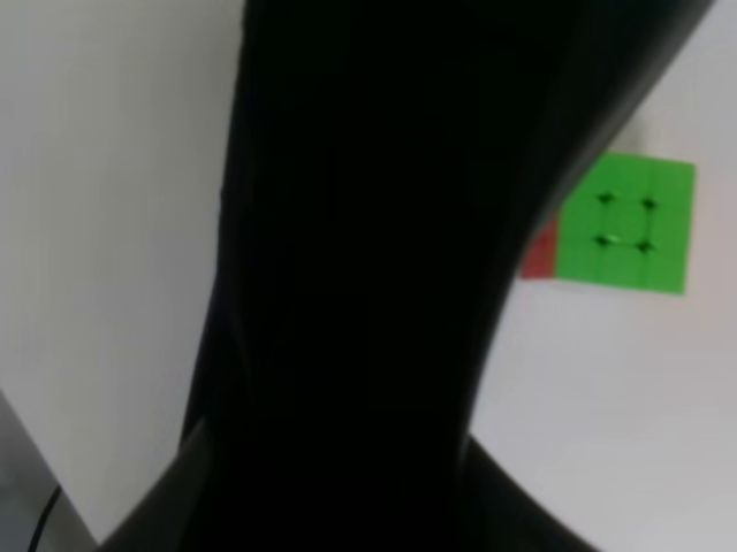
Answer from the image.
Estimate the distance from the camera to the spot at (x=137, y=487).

34.2 centimetres

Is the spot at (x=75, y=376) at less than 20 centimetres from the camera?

no

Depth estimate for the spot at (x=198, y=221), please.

34.2 centimetres

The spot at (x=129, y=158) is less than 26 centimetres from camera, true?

no

